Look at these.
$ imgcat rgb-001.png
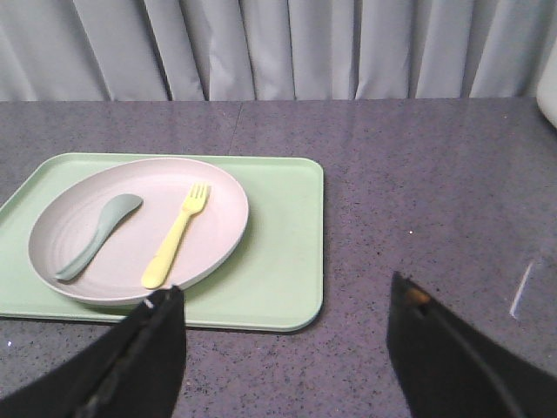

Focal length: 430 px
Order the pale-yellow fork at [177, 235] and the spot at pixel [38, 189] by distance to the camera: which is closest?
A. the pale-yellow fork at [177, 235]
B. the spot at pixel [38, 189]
A
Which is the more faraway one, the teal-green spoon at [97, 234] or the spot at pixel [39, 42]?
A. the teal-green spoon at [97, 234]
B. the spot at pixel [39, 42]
B
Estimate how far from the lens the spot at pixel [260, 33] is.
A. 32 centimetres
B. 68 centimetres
B
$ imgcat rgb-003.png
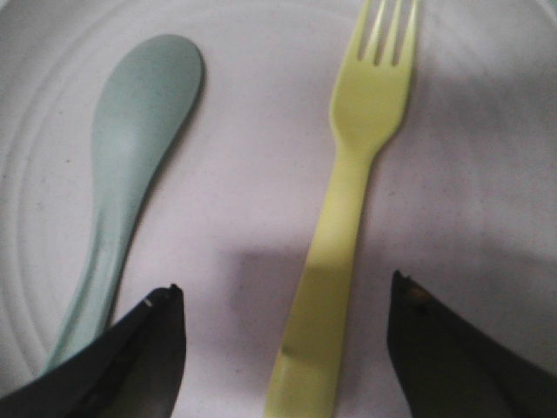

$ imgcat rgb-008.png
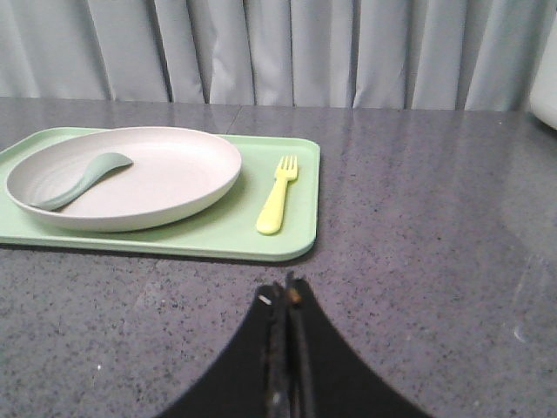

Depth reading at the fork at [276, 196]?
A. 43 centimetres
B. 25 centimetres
A
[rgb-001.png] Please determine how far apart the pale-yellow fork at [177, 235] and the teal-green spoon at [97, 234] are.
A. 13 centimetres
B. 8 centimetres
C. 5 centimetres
B
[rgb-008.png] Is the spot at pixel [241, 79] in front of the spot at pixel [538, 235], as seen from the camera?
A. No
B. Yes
A
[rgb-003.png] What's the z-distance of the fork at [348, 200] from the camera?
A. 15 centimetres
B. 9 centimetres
A
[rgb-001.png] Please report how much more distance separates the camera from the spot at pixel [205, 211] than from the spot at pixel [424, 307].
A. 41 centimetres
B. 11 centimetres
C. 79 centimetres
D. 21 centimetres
A
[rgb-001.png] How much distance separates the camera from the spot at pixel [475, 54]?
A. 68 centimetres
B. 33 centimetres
A
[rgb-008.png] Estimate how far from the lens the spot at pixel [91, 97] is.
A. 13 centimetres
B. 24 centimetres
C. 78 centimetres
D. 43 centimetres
C
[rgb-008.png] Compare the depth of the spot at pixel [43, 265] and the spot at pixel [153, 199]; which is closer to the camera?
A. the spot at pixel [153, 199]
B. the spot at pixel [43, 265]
B
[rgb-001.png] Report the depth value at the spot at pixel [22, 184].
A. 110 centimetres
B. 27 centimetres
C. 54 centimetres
C
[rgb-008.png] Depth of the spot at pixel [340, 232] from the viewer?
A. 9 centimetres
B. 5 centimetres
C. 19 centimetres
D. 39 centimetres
D
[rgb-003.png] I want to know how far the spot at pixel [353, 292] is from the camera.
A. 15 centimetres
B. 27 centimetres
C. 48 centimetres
A
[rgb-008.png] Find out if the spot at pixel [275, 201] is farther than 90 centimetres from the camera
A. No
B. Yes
A
